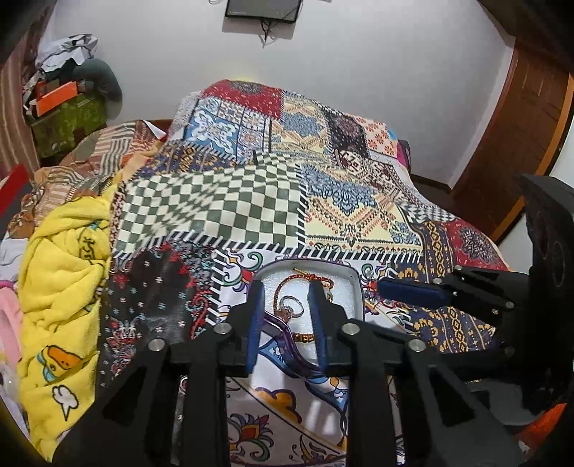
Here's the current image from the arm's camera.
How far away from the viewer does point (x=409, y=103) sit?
Roughly 49.2 inches.

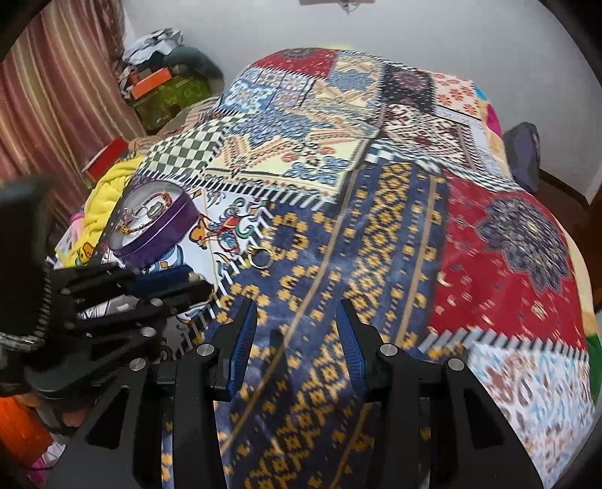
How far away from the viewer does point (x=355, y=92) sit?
Roughly 17.5 inches.

